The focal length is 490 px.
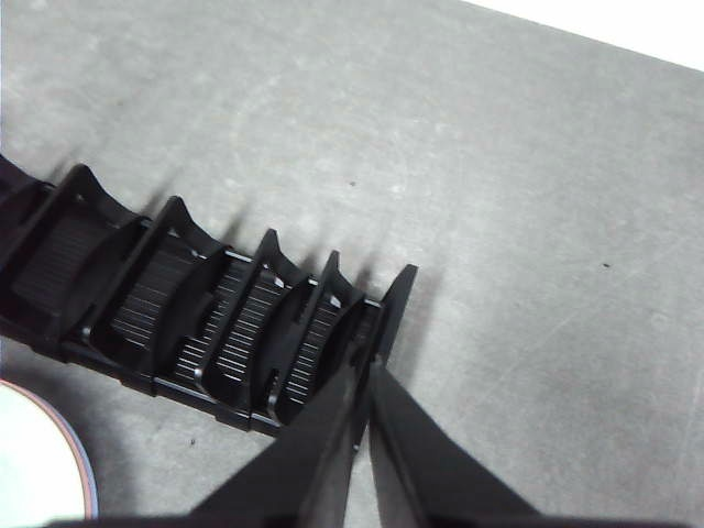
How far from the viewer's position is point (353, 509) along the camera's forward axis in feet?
1.027

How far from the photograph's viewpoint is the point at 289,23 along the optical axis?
0.522m

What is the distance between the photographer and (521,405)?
35.3 centimetres

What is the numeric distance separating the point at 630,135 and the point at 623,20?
0.448 ft

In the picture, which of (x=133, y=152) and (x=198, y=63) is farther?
(x=198, y=63)

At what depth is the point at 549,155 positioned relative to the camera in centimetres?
46.7

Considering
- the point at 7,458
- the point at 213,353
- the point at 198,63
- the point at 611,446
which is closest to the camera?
the point at 213,353

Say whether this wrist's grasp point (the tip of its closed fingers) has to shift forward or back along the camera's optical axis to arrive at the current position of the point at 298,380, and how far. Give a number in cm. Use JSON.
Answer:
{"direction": "forward", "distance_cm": 20.1}

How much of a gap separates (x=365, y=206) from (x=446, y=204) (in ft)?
0.231

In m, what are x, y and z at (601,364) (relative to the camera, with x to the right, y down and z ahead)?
(0.179, 0.076, 0.372)

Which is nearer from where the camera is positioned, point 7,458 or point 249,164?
point 7,458

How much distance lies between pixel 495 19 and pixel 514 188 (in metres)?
0.233

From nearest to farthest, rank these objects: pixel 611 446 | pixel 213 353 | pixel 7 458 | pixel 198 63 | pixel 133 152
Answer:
1. pixel 213 353
2. pixel 7 458
3. pixel 611 446
4. pixel 133 152
5. pixel 198 63

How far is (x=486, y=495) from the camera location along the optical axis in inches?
2.73

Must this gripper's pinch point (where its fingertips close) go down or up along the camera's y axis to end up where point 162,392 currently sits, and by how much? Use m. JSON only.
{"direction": "down", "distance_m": 0.056}

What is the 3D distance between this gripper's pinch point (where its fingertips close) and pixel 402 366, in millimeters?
242

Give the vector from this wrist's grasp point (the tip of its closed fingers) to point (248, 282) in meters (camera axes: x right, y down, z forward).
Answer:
(-0.069, -0.018, 0.177)

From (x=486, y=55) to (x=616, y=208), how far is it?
0.211m

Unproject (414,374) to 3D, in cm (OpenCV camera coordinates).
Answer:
(3.8, 8.1, 35.7)

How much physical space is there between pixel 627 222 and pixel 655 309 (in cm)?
8.2

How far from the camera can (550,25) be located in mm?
557

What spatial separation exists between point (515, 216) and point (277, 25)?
0.314m

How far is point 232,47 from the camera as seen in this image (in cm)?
49.7

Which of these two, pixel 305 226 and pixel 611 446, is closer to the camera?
pixel 611 446

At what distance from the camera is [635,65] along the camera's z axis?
0.539 metres

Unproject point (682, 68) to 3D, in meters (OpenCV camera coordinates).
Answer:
(0.352, -0.212, 0.543)

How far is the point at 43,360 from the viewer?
339 millimetres
